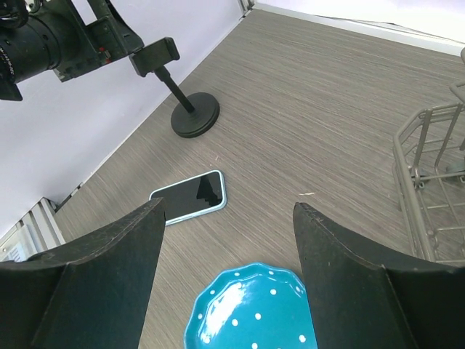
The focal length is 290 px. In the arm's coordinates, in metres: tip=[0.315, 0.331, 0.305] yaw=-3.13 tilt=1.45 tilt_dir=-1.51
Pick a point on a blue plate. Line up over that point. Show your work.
Blue plate: at (254, 307)
Going straight down, the gripper lands at: (310, 295)
Offset right in the image ≈ -0.075 m
Offset up in the image ≈ -0.012 m
Image right, in the arm's axes = (cos(yaw), sin(yaw)) = (cos(-3.13), sin(-3.13)) = (-1.000, -0.012)
Image up, in the arm's axes = (-sin(yaw), cos(yaw)) = (0.012, -1.000)
Move = offset right × image right + offset up × image up = -0.075 × (-1.000, -0.012) + (-0.012) × (0.012, -1.000) = (0.075, 0.013) m
Target = tip + move = (0.315, 0.331) + (0.075, 0.013) = (0.390, 0.344) m
Distance to move = √(0.075² + 0.013²) = 0.076 m
Lined up before the move (within 0.02 m)? 0.076 ≥ 0.02, so no
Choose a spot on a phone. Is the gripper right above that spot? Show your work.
Phone: at (199, 195)
Going straight down, the gripper lands at: (310, 295)
Offset right in the image ≈ -0.168 m
Offset up in the image ≈ 0.171 m
Image right, in the arm's axes = (cos(yaw), sin(yaw)) = (cos(-3.13), sin(-3.13)) = (-1.000, -0.012)
Image up, in the arm's axes = (-sin(yaw), cos(yaw)) = (0.012, -1.000)
Move = offset right × image right + offset up × image up = -0.168 × (-1.000, -0.012) + 0.171 × (0.012, -1.000) = (0.170, -0.169) m
Target = tip + move = (0.315, 0.331) + (0.170, -0.169) = (0.485, 0.162) m
Distance to move = √(0.170² + (-0.169)²) = 0.240 m
Lined up (within 0.02 m)? 0.240 ≥ 0.02, so no
